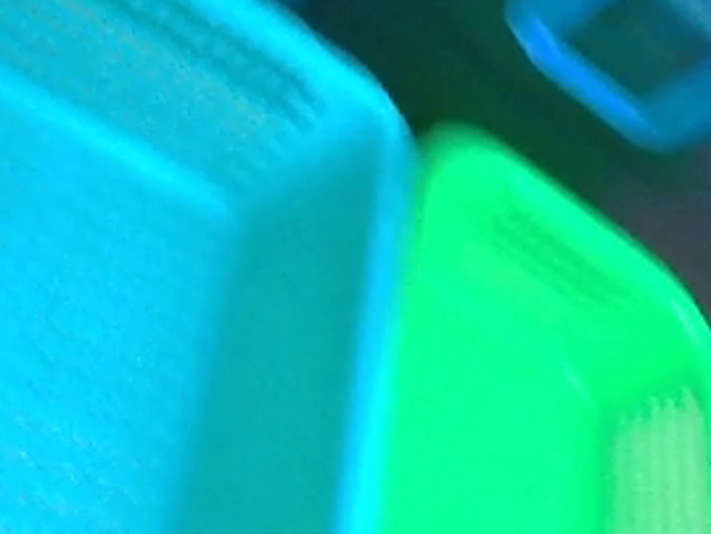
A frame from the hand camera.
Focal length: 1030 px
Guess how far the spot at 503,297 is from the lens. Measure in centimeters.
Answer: 66.2 centimeters
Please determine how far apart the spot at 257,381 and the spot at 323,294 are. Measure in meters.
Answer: 0.050 meters
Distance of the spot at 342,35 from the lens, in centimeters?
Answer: 58.8 centimeters
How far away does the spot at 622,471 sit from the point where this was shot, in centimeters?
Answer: 64.9 centimeters
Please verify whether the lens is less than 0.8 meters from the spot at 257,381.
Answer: yes
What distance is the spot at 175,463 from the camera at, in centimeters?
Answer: 49.1 centimeters
